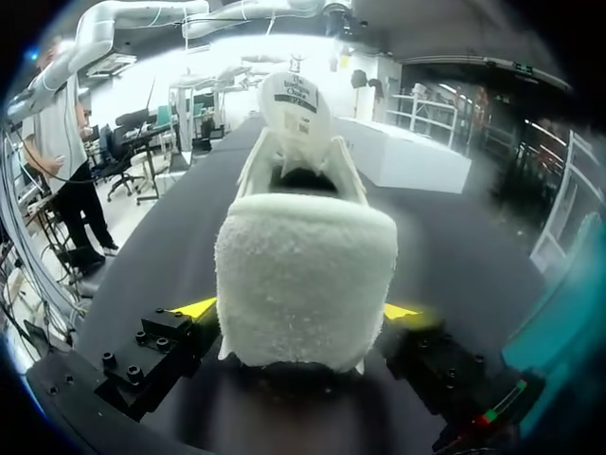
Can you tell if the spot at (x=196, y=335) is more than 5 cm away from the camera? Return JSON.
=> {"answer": true}
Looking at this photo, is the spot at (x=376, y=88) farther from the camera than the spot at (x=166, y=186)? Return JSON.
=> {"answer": true}
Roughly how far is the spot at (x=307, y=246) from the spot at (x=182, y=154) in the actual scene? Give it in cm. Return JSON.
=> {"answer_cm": 202.5}
